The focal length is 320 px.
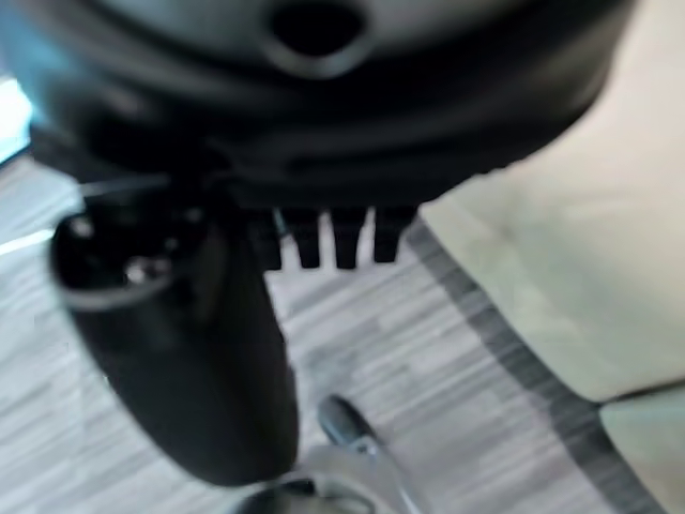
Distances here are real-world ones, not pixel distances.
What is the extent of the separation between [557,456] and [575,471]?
0.102ft

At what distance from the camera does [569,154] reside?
233 millimetres

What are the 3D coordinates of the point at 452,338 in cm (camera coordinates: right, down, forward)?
(21.1, 13.4, 60.7)

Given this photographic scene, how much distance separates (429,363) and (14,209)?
147.4 centimetres

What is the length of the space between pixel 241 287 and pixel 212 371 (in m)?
0.019

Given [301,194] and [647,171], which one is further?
[647,171]

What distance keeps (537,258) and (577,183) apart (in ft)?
0.256

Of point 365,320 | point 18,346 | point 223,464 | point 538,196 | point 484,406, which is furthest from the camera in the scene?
point 18,346

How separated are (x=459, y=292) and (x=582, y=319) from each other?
349 millimetres

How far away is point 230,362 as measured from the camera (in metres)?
0.070

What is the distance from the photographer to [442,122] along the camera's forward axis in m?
0.053

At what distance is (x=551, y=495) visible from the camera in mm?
504

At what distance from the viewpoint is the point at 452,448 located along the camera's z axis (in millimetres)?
552

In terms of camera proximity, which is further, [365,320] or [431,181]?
[365,320]

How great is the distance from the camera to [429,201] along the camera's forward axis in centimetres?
7.7

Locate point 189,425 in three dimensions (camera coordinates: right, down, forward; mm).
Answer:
(-35, 37, 75)

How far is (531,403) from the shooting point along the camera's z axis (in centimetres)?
54.6

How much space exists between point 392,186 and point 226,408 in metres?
0.063

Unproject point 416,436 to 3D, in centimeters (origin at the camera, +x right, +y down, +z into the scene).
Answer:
(13.5, 29.7, 56.9)

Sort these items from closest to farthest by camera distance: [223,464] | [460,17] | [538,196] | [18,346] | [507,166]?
[460,17] < [507,166] < [223,464] < [538,196] < [18,346]

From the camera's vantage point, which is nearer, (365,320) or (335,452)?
(335,452)

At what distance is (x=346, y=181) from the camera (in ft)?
0.217

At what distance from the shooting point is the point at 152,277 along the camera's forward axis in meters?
0.056
